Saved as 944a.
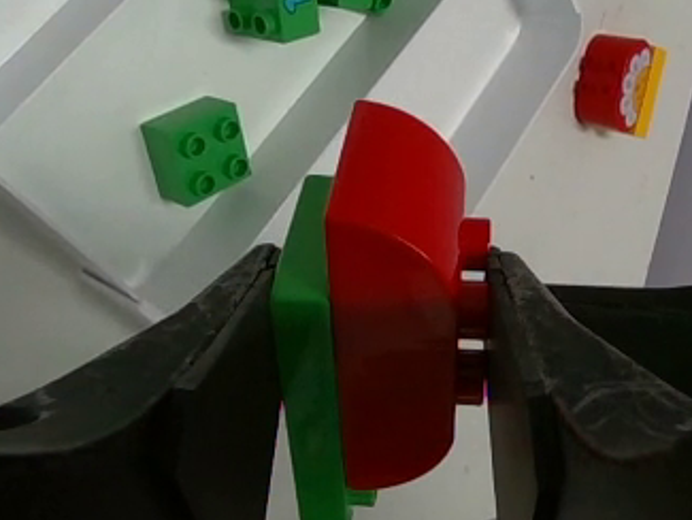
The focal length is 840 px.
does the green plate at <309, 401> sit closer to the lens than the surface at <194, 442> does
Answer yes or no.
No.
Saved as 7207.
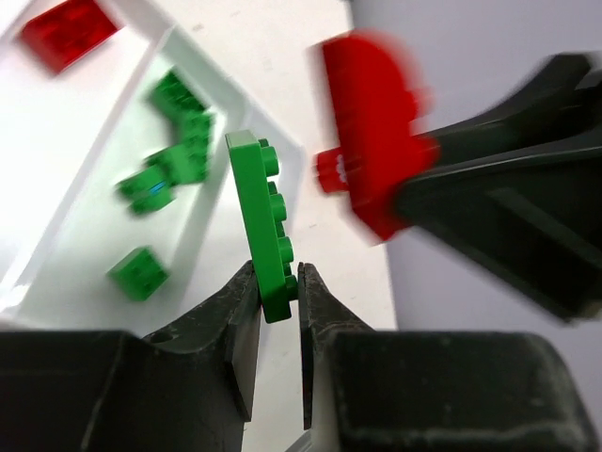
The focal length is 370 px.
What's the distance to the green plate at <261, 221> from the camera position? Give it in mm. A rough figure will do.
About 121 millimetres.
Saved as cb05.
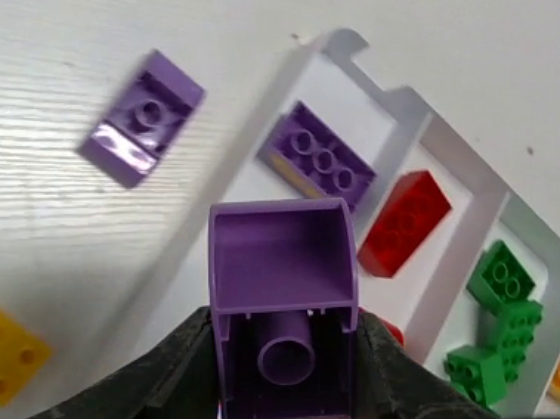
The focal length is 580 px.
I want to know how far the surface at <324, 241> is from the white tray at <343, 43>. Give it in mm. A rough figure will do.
About 215 millimetres.
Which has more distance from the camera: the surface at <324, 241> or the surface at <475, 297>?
The surface at <475, 297>.
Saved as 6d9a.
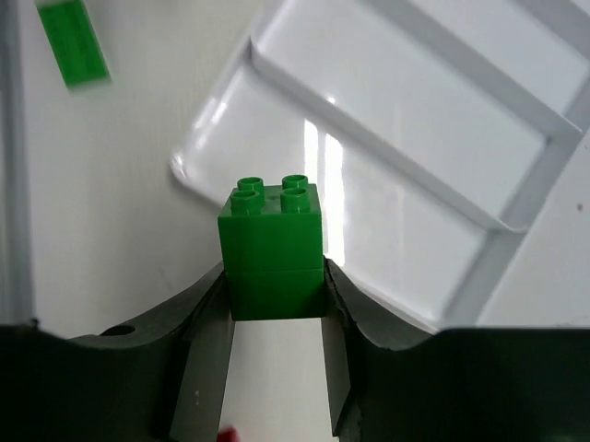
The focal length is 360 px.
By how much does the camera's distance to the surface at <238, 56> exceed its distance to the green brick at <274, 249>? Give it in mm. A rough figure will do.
About 175 millimetres.
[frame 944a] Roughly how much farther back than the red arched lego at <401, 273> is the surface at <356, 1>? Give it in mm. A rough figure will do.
About 214 millimetres.
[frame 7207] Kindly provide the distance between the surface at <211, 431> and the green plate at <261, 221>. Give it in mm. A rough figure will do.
About 63 millimetres.
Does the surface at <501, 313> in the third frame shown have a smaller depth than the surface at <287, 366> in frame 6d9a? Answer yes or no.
No.
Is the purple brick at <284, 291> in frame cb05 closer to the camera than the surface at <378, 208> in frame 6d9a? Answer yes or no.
Yes.
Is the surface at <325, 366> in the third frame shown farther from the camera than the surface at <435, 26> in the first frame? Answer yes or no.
No.
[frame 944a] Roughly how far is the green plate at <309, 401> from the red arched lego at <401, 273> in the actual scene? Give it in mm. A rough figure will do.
About 32 millimetres.
